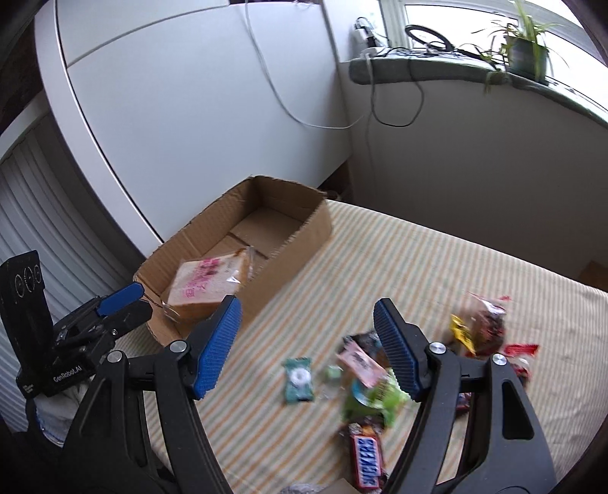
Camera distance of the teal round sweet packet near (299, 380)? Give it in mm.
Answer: 192 mm
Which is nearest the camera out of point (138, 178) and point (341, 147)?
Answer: point (138, 178)
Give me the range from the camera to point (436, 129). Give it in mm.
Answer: 494 mm
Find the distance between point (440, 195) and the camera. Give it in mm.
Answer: 613 mm
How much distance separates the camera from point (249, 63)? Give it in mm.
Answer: 351 mm
